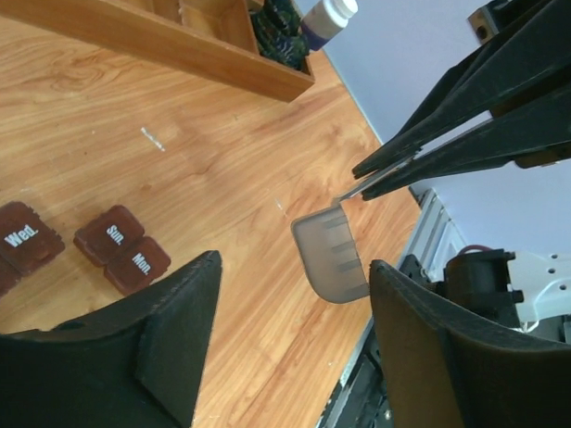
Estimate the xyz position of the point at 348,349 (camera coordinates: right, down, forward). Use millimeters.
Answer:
(68, 149, 391)

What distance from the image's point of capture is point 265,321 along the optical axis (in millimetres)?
332

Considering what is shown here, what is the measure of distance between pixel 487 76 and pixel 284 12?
33.2cm

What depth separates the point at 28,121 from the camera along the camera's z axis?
0.26 metres

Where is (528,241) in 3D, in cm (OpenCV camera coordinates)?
(46.1, 5.2, 66.5)

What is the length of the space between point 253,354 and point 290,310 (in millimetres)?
61

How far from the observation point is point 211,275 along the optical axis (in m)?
0.14

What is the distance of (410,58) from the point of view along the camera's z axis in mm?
616

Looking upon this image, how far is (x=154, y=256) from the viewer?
259 mm

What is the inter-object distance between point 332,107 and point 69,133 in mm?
374

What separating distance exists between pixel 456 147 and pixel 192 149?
10.35 inches

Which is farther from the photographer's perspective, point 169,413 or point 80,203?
point 80,203

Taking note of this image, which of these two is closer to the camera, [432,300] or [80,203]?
[432,300]

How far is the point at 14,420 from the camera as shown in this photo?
0.157 feet

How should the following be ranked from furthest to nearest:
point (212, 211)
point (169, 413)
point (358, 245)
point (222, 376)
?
point (358, 245), point (212, 211), point (222, 376), point (169, 413)

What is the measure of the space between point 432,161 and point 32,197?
0.810 ft

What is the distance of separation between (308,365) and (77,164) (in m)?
0.27

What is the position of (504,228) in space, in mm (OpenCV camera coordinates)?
(420, 28, 677)

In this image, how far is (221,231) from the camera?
1.095 feet

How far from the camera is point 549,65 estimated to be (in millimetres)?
112

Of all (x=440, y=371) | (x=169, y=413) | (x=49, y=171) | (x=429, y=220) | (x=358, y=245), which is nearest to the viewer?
(x=440, y=371)

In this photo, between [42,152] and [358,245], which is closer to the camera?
[42,152]

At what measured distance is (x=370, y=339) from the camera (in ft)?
1.38
